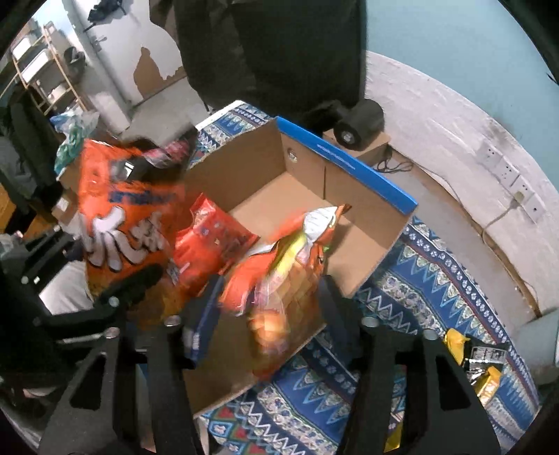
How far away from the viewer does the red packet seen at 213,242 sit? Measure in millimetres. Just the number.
272
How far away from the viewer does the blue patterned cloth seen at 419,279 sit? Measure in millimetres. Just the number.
224
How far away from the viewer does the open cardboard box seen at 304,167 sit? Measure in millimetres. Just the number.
312
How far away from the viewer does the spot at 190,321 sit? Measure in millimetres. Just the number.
78
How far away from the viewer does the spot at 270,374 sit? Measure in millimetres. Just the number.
130
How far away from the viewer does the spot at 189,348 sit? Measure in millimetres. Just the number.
67
